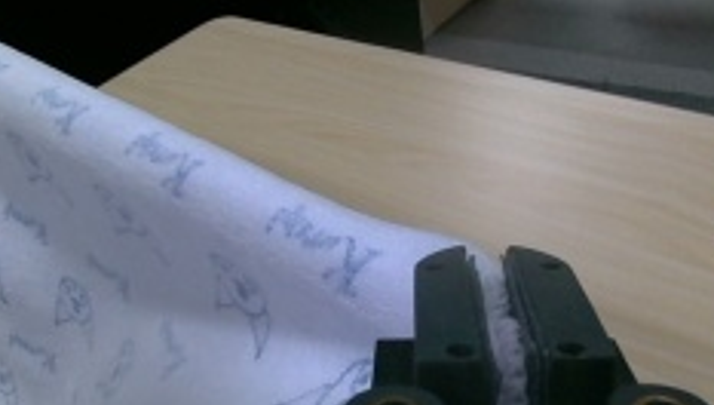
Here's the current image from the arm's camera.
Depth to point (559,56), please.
Approximately 1.705 metres.
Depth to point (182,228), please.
Approximately 0.174 metres.
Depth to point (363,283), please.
Approximately 0.136 metres.
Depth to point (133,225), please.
Approximately 0.187 metres.
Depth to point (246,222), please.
Approximately 0.158 metres.
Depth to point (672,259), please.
Approximately 0.300 metres.
